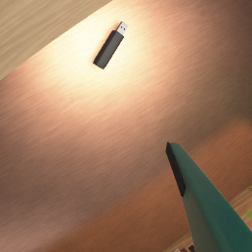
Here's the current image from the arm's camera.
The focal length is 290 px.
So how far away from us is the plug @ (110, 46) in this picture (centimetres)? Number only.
27.7
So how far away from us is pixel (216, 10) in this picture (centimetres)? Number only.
32.8
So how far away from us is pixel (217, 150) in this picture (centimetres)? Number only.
39.1
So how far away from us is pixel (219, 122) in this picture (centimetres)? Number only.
37.8
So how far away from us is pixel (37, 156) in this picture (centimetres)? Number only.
29.0
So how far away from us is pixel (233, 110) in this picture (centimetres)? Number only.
38.3
